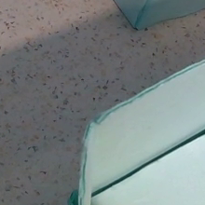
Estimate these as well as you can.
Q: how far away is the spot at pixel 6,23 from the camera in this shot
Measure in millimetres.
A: 248 millimetres
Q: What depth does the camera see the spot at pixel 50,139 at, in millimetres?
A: 218 millimetres
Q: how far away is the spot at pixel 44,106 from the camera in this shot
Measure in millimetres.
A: 226 millimetres
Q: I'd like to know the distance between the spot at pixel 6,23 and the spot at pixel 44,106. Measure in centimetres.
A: 6.8 centimetres
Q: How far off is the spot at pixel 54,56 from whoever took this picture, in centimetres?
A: 24.5 centimetres
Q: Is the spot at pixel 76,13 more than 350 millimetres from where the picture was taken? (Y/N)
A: N
